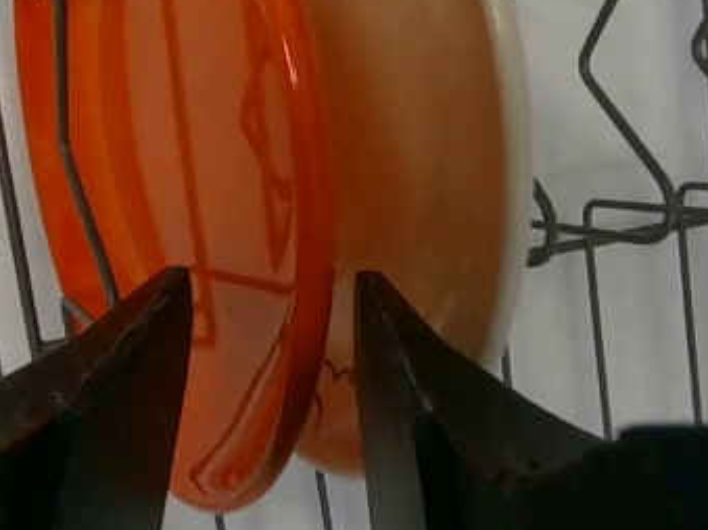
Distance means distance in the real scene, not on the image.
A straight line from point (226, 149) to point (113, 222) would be two inches long.
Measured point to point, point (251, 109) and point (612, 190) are six inches apart.
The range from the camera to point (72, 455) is three inches.
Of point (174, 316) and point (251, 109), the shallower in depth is point (174, 316).
